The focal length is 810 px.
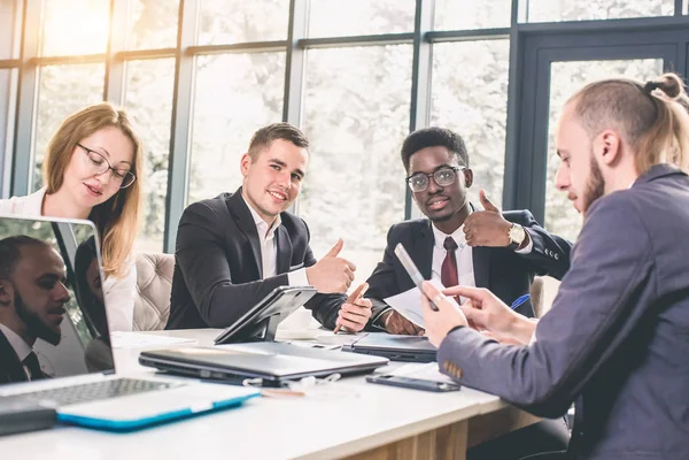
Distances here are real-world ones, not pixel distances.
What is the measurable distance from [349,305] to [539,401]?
1098mm

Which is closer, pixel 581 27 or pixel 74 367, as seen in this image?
pixel 74 367

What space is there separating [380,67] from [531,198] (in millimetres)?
1237

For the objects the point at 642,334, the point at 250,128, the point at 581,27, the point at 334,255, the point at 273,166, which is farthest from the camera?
the point at 250,128

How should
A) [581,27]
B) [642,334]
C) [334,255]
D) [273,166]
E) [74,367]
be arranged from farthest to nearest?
[581,27] → [273,166] → [334,255] → [642,334] → [74,367]

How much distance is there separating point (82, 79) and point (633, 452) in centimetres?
557

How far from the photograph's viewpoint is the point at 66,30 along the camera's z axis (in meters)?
6.19

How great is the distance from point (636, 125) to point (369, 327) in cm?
127

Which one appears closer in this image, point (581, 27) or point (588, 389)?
point (588, 389)

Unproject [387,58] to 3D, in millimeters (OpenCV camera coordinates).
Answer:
(261, -1039, 4914)

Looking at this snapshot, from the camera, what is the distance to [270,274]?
2816 millimetres

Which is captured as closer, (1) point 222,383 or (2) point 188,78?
(1) point 222,383

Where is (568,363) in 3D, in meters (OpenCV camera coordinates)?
(0.35, 0.21, 1.26)

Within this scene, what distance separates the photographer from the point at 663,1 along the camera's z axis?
420cm

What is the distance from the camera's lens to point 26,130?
20.7ft

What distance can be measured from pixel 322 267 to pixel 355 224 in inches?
102

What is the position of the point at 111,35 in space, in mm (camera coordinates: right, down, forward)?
(-1665, -1394, 5816)

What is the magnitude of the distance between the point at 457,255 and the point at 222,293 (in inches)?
35.1

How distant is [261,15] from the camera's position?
17.5 feet

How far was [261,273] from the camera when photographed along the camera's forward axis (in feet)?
8.88

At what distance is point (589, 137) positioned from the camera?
146 centimetres

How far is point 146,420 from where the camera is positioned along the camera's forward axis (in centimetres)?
97

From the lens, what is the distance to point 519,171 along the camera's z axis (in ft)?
14.7
